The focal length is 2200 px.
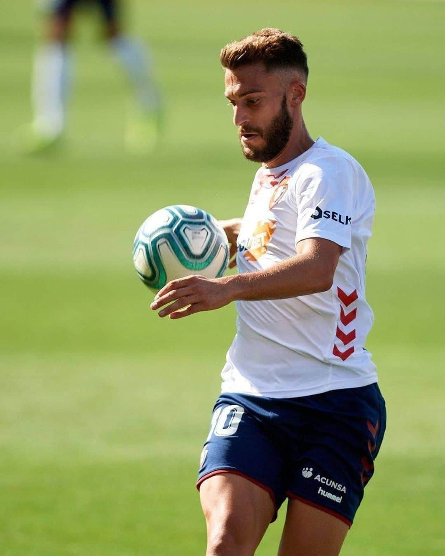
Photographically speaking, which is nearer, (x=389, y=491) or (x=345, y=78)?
(x=389, y=491)

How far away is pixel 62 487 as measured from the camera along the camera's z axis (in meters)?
12.5

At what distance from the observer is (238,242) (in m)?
9.39

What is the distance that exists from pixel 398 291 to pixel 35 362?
5584mm

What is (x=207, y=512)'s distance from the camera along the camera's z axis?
8.48 metres

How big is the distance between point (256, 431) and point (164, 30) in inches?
2565

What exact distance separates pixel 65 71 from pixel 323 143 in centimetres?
2597

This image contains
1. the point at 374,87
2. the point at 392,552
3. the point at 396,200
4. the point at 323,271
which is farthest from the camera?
the point at 374,87

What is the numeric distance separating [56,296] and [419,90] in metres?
33.4

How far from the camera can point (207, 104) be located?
49.6 meters

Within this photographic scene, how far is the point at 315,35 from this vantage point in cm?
7319

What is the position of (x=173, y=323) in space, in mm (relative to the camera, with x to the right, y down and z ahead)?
(-454, 422, 20266)

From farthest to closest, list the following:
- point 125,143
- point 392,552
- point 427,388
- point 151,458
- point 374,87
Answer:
point 374,87, point 125,143, point 427,388, point 151,458, point 392,552

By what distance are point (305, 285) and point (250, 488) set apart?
93 centimetres

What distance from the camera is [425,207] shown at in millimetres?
29375

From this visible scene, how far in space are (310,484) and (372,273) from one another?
14835 mm

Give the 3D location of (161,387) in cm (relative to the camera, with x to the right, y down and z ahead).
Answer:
(-45, 81, 1616)

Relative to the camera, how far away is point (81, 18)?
7719cm

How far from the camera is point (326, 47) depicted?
6950cm

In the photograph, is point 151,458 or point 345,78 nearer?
point 151,458

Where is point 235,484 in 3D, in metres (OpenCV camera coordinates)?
(0.05, 0.80, 8.48)

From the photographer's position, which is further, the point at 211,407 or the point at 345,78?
the point at 345,78

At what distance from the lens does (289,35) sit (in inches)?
361
